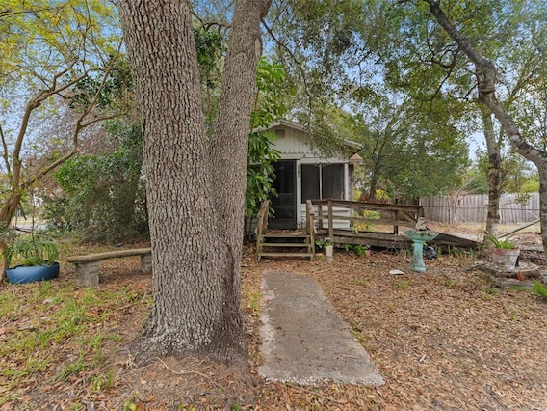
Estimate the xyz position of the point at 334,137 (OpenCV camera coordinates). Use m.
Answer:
(1.52, -1.70, 6.74)

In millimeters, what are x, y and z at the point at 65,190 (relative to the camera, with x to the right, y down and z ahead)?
(-5689, -413, 7266)

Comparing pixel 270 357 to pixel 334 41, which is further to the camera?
pixel 334 41

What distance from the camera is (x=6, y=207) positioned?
4.11 meters

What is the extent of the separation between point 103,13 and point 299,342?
5744mm

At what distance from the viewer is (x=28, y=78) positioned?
4.65 metres

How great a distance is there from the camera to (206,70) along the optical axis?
16.4 feet

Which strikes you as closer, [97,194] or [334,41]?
[334,41]

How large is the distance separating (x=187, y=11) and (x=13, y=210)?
444 centimetres

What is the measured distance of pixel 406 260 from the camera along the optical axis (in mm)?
5954

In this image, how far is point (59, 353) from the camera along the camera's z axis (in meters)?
2.20

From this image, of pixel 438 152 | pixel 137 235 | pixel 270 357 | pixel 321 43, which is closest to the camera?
pixel 270 357

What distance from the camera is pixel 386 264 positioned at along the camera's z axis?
5663 millimetres

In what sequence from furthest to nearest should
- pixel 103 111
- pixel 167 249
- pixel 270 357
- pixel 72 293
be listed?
pixel 103 111 > pixel 72 293 > pixel 270 357 > pixel 167 249

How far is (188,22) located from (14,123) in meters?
5.71

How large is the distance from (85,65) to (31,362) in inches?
186

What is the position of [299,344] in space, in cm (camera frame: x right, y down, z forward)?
(24, 132, 256)

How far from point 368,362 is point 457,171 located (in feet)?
51.7

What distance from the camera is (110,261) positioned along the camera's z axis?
5714 mm

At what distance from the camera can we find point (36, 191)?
5.25 m

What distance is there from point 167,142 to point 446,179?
15650 mm

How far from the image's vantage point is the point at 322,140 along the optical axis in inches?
263

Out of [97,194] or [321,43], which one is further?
[97,194]
